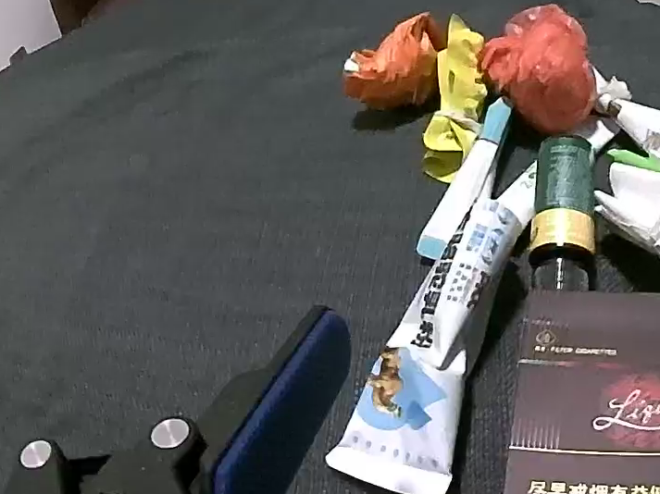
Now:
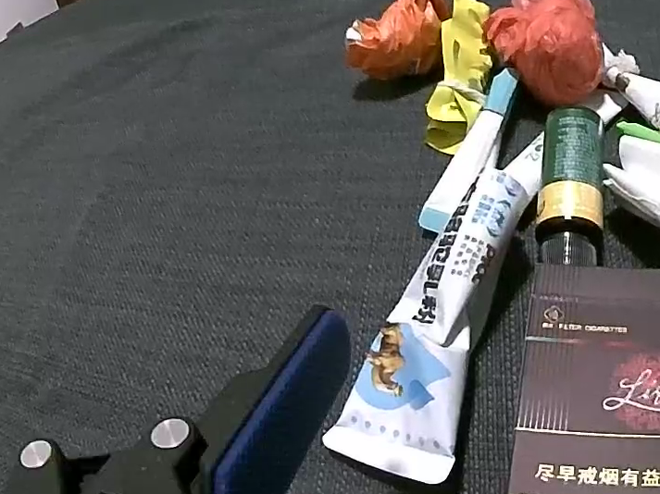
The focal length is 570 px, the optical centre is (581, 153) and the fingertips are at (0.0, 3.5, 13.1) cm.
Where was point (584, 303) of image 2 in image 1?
[575, 327]
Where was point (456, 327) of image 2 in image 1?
[452, 351]
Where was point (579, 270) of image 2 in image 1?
[570, 295]
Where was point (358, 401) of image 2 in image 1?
[359, 422]
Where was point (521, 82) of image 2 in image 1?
[515, 111]
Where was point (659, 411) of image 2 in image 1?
[647, 429]
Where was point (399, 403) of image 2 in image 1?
[398, 424]
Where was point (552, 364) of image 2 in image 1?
[544, 386]
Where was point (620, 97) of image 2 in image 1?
[612, 123]
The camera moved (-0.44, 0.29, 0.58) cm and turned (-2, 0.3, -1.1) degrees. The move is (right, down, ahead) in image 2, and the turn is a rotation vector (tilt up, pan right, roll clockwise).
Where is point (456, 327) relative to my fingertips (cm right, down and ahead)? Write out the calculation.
In image 1: (452, 351)
Lens distortion: too large to triangulate
Depth by eye ≈ 14.0 cm
Right of the camera ≈ -3.2 cm
Down from the camera ≈ 4.5 cm
Offset = (right, down, depth) − fingertips = (-3.2, 4.5, 14.0) − (0.0, 3.5, 13.1) = (-3.2, 1.0, 0.9) cm
Is that point where the fingertips would close? maybe
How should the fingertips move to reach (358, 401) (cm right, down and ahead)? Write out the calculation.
In image 1: (359, 422)
Lens distortion: too large to triangulate
Depth by eye ≈ 13.0 cm
Right of the camera ≈ -5.8 cm
Down from the camera ≈ 6.5 cm
Offset = (right, down, depth) − fingertips = (-5.8, 6.5, 13.0) − (0.0, 3.5, 13.1) = (-5.8, 3.0, -0.1) cm
Is that point where the fingertips would close? no
